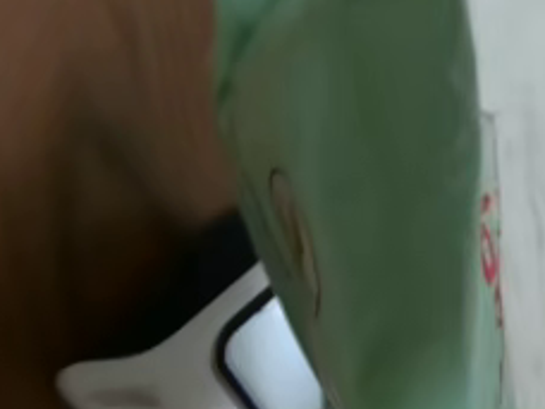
Depth reading at the spot at pixel 507,106?
Options: 317 millimeters | 194 millimeters
=> 317 millimeters
Depth reading at the spot at pixel 44,123?
Options: 89 millimeters | 137 millimeters | 210 millimeters | 323 millimeters
=> 323 millimeters
Depth reading at the spot at pixel 17,257?
Options: 313 millimeters | 86 millimeters | 164 millimeters
=> 313 millimeters
Depth reading at the spot at pixel 515,156?
Options: 323 millimeters | 68 millimeters | 149 millimeters
=> 323 millimeters
Depth reading at the spot at pixel 524,314?
Options: 172 millimeters | 348 millimeters
=> 348 millimeters
Depth reading at the spot at pixel 111,405?
Options: 175 millimeters | 313 millimeters | 98 millimeters | 560 millimeters
=> 313 millimeters
